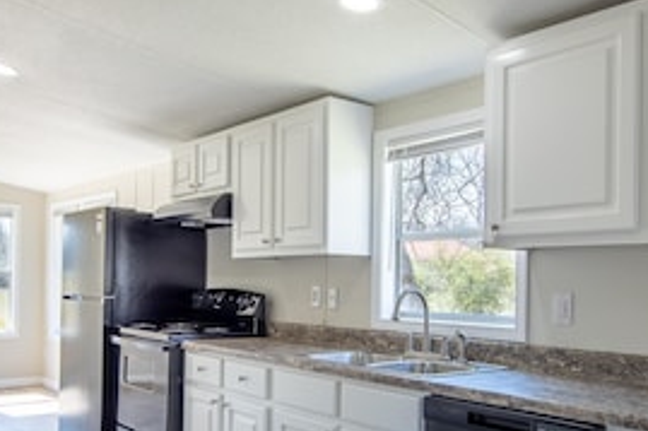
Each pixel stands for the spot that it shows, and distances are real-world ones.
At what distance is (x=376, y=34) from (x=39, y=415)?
4.63m

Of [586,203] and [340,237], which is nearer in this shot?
[586,203]

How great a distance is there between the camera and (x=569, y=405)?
193 cm

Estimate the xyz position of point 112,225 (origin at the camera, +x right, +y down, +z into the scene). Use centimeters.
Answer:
(-137, 7, 422)

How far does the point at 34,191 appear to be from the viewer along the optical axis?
283 inches

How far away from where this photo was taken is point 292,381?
2901 millimetres

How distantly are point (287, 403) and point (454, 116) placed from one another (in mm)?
1510

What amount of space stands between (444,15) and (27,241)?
5.90 meters

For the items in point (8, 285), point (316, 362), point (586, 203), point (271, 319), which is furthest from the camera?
point (8, 285)

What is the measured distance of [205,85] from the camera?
11.8 ft

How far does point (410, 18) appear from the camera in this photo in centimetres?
266

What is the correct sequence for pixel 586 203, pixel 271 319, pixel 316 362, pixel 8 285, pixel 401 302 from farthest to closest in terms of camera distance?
pixel 8 285
pixel 271 319
pixel 401 302
pixel 316 362
pixel 586 203

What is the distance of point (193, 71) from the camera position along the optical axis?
11.3 feet

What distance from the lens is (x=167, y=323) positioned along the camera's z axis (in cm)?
432

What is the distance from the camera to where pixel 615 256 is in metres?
2.53

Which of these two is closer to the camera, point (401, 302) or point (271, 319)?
point (401, 302)

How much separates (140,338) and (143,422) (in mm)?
498

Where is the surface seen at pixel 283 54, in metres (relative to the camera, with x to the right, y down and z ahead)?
(-0.20, -0.72, 3.10)

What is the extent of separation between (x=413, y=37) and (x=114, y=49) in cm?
144

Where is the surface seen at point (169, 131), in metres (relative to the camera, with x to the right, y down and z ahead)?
(-1.04, -0.55, 4.46)

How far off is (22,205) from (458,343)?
5720mm

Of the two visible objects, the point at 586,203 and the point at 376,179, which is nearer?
the point at 586,203

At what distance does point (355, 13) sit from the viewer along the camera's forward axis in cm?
267
